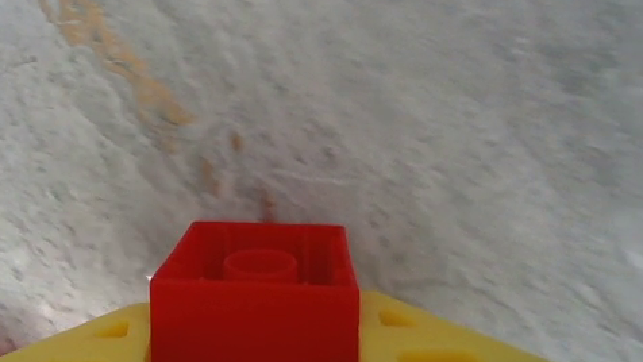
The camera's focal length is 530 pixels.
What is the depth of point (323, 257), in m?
0.096
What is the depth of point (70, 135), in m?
0.116
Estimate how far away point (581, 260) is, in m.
0.104
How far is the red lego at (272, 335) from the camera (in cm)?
7.4
